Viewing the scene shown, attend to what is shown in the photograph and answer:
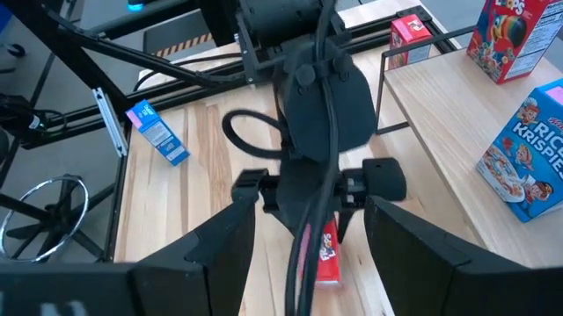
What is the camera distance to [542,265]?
0.836 ft

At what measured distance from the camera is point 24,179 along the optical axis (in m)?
1.865

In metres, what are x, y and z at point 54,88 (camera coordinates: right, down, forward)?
(-1.932, -0.607, 2.356)

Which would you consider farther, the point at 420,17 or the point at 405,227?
the point at 420,17

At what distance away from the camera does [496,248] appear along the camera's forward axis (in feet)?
0.885

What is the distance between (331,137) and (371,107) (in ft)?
0.110

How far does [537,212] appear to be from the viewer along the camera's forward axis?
255 millimetres

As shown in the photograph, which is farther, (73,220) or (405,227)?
(73,220)

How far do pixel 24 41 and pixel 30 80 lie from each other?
0.791 m

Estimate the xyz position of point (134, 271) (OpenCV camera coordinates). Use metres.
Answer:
(-0.019, 0.014, 0.035)

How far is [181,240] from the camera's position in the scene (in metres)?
0.069

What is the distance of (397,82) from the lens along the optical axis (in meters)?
0.403

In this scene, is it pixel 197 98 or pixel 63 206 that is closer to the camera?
pixel 197 98

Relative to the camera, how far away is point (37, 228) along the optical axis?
4.875 ft

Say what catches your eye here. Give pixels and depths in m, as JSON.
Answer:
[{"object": "light-wood shelf", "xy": [441, 96], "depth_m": 0.376}]

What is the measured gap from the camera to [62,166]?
1.853 m

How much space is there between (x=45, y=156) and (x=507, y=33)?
250.4cm

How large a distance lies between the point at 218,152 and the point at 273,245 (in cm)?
23.2
